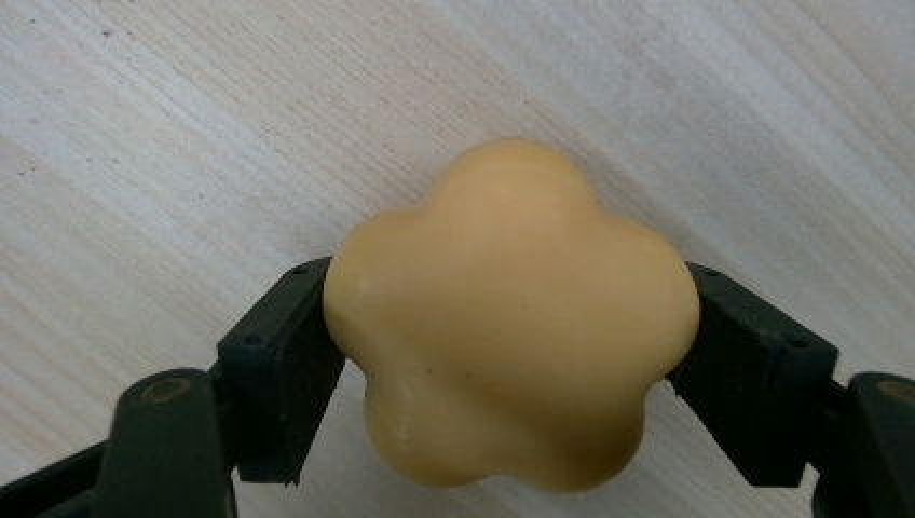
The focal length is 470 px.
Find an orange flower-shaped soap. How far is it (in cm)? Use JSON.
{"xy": [512, 301], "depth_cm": 6.8}
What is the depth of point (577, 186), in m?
0.072
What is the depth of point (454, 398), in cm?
7.3
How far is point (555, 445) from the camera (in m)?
0.073
